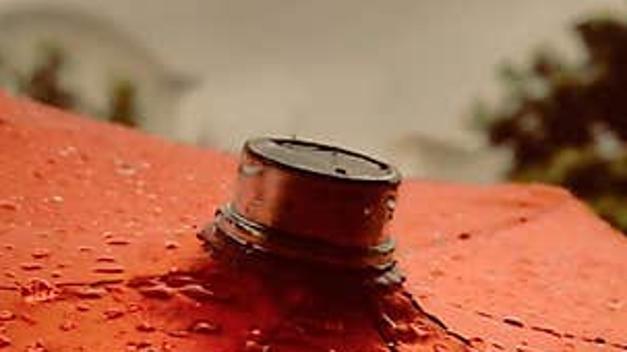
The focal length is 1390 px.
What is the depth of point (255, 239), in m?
0.211
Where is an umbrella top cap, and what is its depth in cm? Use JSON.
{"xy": [311, 208], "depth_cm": 20.7}
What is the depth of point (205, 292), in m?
0.206
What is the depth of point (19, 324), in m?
0.195
